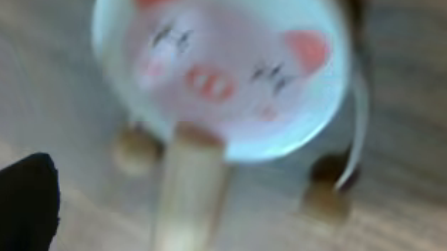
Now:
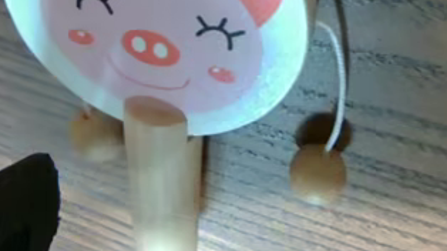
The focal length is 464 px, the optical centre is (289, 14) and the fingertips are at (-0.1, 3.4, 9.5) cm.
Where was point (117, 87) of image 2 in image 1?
[171, 112]
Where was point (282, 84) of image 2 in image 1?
[313, 127]
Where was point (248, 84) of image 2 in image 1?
[285, 123]
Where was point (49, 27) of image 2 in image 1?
[124, 56]
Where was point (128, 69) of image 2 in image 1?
[185, 98]
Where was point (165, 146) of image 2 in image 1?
[202, 168]
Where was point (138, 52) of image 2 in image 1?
[198, 84]
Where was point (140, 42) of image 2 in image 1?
[202, 77]
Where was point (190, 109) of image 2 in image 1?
[230, 138]
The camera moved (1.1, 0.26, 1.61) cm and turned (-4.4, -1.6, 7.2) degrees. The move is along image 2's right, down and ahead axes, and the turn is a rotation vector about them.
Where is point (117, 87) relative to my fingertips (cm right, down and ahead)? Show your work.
Match in image 1: (171, 112)
Lens distortion: small
Without the rotation = (171, 112) rotated by (4.4, 1.6, -7.2) degrees = (197, 88)
Disparity in x = 197 - 117 = 80 px
Pixels from centre = 197 - 289 = -92 px
Depth = (focal length * move right - pixels from centre * move ahead) / disparity = (464 * 1.1 - (-92) * 1.61) / 80 = (510.4 - (-148.12)) / 80 = 658.52 / 80 = 8.2 cm
Right of the camera = (x - centre x) * depth / focal length = (117 - 289) * 8.2 / 464 = -3.0 cm
Down from the camera = (y - centre y) * depth / focal length = (87 - 14) * 8.2 / 464 = 1.3 cm
From the fingertips = (right, down, depth) - fingertips = (-3.0, 1.3, 8.2) - (-0.1, 3.4, 9.5) = (-2.9, -2.1, -1.3) cm
Between the fingers? no
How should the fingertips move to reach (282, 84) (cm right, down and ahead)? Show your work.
Match in image 1: (313, 127)
Lens distortion: small
Without the rotation = (313, 127) rotated by (4.4, 1.6, -7.2) degrees = (337, 86)
Disparity in x = 337 - 282 = 55 px
Pixels from centre = 337 - 289 = 48 px
Depth = (focal length * move right - pixels from centre * move ahead) / disparity = (464 * 1.1 - 48 * 1.61) / 55 = (510.4 - 77.28) / 55 = 433.12 / 55 = 7.9 cm
Right of the camera = (x - centre x) * depth / focal length = (282 - 289) * 7.9 / 464 = -0.1 cm
Down from the camera = (y - centre y) * depth / focal length = (84 - 14) * 7.9 / 464 = 1.2 cm
From the fingertips = (right, down, depth) - fingertips = (-0.1, 1.2, 7.9) - (-0.1, 3.4, 9.5) = (0.0, -2.2, -1.6) cm
Between the fingers? no
